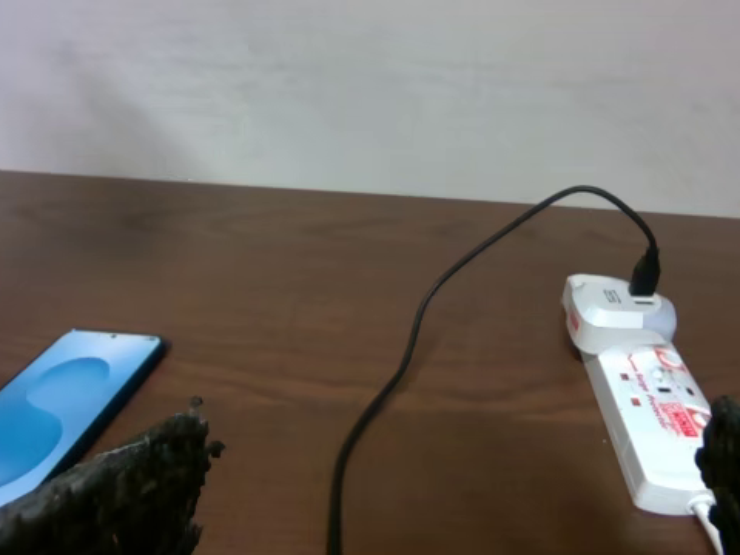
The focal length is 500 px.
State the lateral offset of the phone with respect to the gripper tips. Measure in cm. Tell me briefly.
Close to 23.0 centimetres to the left.
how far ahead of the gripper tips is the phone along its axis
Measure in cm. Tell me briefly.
Approx. 13.8 centimetres.
